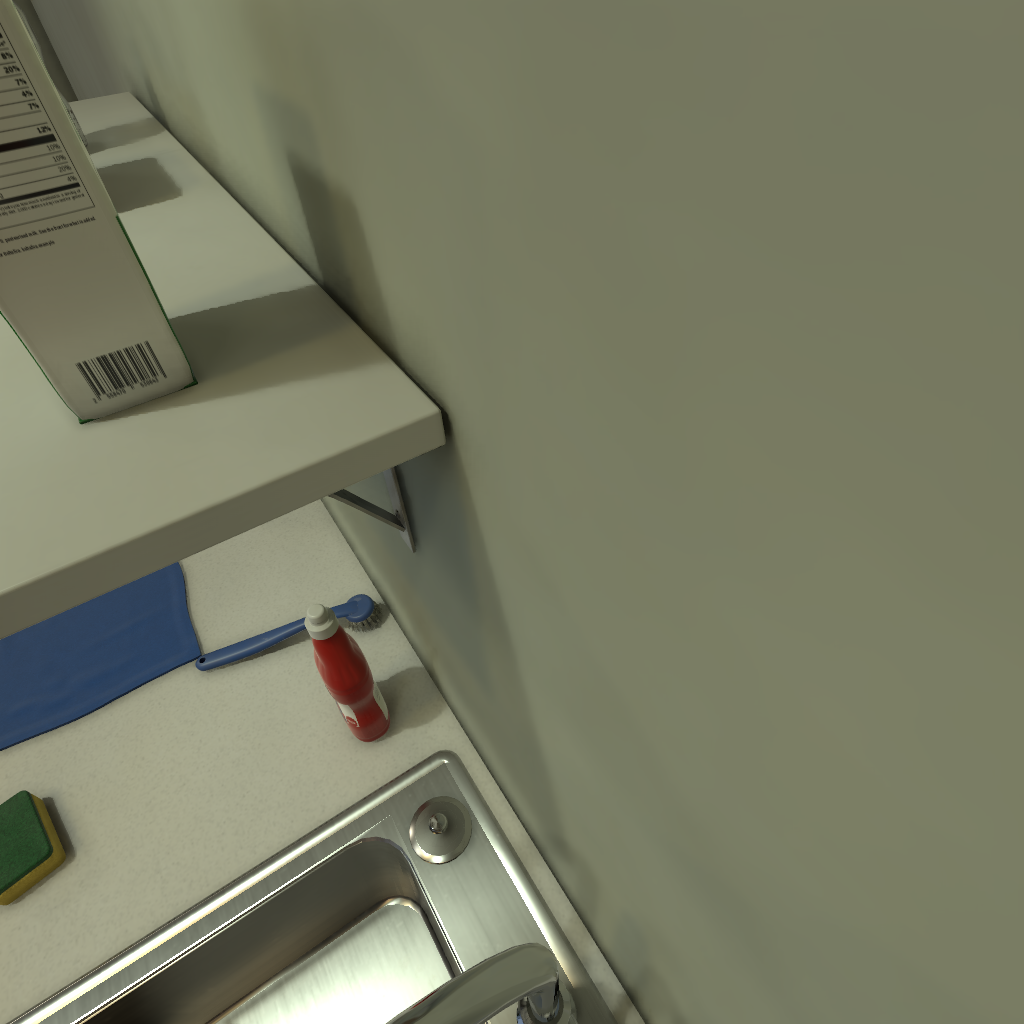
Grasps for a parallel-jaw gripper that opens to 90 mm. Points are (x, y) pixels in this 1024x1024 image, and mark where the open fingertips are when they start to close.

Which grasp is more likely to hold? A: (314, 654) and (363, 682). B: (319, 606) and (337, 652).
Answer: B

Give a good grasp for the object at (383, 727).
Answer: [[299, 656], [341, 599]]

